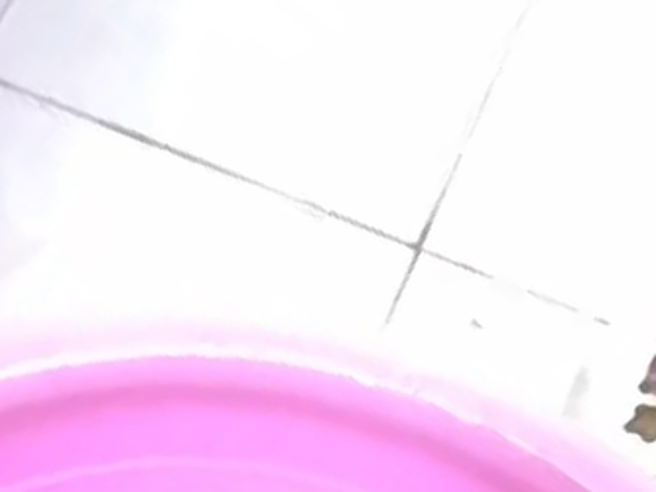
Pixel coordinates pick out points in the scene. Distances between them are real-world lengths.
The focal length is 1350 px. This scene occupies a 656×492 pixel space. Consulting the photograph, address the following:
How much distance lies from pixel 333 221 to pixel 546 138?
0.465ft

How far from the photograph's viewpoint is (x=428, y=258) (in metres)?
0.796

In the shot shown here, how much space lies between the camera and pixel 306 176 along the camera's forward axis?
82.1cm

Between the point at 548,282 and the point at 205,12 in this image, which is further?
the point at 205,12

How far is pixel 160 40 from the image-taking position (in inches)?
33.81

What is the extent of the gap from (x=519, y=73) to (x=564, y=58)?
0.105 feet

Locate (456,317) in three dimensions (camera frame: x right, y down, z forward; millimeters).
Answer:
(74, 42, 781)

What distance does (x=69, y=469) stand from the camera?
1.468ft

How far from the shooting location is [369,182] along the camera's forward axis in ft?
2.689

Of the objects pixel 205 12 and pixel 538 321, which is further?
pixel 205 12

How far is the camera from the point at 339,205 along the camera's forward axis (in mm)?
811

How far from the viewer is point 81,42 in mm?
853

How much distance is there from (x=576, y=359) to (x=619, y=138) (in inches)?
6.10

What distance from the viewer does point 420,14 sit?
882mm

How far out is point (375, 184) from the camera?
81.8cm

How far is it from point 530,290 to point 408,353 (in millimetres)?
82

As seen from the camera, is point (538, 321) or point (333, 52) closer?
point (538, 321)

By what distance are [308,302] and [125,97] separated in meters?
0.176

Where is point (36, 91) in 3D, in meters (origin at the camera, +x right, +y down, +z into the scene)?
(-0.180, -0.096, 0.831)

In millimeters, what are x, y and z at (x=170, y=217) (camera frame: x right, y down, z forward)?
(-94, -17, 803)

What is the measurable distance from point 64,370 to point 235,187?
1.356 feet
